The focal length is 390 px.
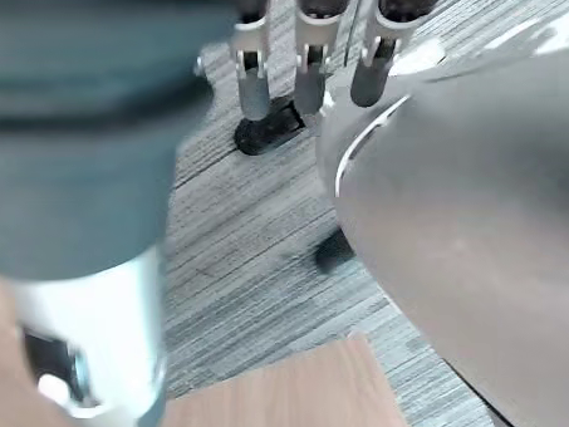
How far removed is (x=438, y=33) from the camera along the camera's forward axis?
0.599 metres

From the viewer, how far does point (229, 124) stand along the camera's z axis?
553 millimetres

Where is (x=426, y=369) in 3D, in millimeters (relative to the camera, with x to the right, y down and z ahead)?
(283, 317, 844)

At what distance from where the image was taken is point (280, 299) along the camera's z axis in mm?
688

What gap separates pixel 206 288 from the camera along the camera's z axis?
2.123ft

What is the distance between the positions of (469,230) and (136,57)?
0.113 metres

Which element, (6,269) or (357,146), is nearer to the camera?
(6,269)

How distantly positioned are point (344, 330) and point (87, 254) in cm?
73.1

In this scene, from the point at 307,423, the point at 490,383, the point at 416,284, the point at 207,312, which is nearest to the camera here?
the point at 490,383

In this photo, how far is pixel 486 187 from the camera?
0.418 feet

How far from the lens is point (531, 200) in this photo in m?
0.114

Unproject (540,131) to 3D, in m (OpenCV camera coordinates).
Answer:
(0.071, -0.023, 0.121)

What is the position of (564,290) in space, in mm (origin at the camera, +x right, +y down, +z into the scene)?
(66, 19, 104)

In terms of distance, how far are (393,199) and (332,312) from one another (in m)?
0.590

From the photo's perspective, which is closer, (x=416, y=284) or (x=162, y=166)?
(x=162, y=166)

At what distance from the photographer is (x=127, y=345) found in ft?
0.279

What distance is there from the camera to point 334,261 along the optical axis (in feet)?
2.190

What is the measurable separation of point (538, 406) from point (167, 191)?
11.0 cm

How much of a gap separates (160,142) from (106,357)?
0.172 ft

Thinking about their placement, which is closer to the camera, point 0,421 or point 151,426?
point 151,426

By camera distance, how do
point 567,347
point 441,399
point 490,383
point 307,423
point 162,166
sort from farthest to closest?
point 441,399 > point 307,423 > point 490,383 > point 567,347 > point 162,166

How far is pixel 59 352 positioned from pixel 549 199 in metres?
0.123

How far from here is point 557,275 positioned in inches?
4.16
